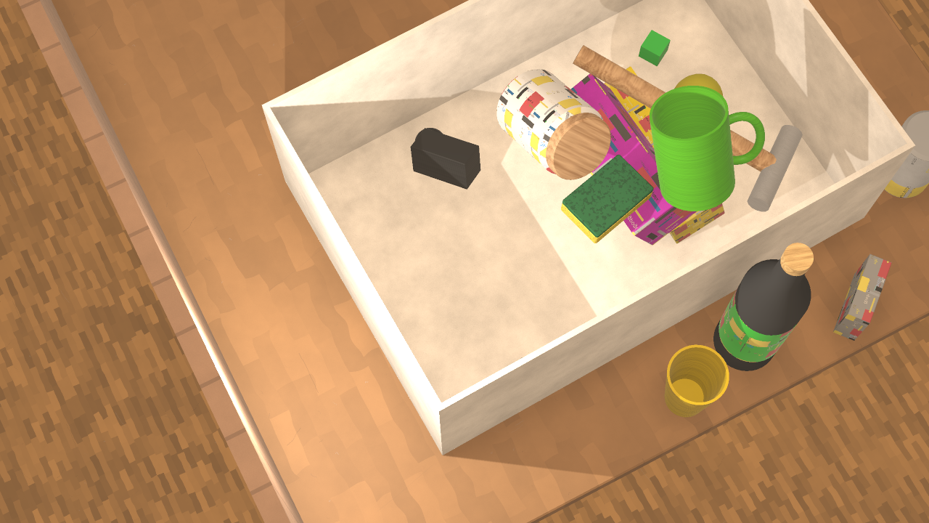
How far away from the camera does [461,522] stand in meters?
1.676

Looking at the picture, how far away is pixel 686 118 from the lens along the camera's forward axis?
63.39 inches

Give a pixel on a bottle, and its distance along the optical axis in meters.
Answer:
(765, 309), 1.548 meters

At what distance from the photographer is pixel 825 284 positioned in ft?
5.812

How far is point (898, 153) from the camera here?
1590 millimetres

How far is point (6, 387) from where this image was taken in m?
2.678

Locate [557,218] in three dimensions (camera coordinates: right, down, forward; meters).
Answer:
(0.115, -0.053, 1.798)

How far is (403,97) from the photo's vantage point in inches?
69.73

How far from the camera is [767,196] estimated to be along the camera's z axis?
167.7cm

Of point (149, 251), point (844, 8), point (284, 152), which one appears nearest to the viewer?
point (149, 251)

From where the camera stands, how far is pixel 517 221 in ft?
5.893

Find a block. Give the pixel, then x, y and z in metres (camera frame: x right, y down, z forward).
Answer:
[445, 158], at (-0.022, -0.122, 1.726)

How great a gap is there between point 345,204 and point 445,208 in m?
0.125

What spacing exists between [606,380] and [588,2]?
1.554 ft

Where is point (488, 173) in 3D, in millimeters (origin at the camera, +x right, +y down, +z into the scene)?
(30, -109, 1818)

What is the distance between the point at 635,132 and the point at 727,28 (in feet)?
0.924

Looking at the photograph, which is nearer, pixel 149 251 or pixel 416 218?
pixel 149 251

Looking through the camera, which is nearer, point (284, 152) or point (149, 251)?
point (149, 251)

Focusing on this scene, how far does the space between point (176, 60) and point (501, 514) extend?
2.354ft
